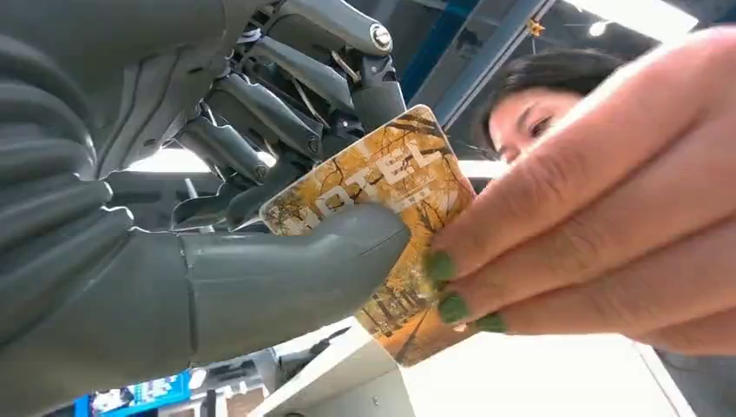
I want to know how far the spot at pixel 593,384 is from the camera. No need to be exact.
0.22 m
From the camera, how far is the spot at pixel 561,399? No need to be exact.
0.21 m
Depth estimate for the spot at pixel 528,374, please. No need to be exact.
0.21 m
